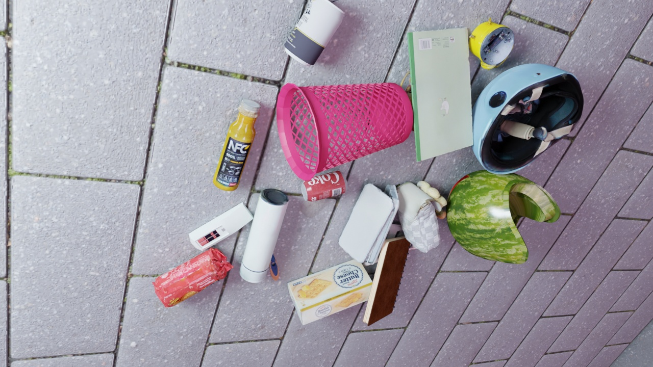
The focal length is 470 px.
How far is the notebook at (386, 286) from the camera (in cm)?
124.0
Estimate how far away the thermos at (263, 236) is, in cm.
106.8
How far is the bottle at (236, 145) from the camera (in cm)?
92.0
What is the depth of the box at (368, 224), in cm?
115.0
